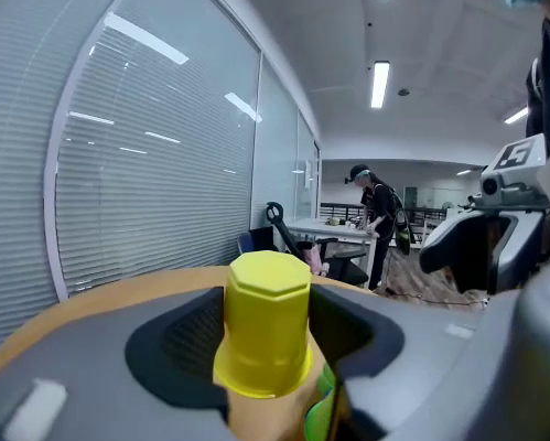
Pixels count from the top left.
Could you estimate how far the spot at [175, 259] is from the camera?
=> It's about 69.2 centimetres away.
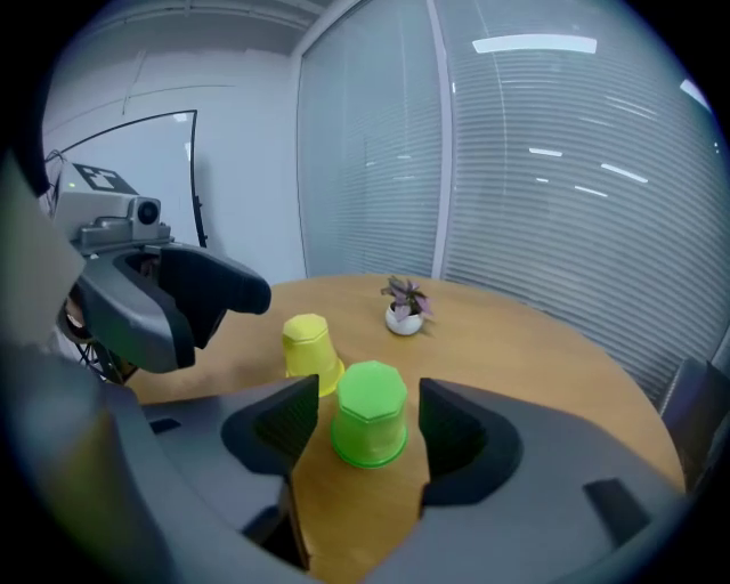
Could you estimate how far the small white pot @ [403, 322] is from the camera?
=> It's about 25.7 centimetres away.
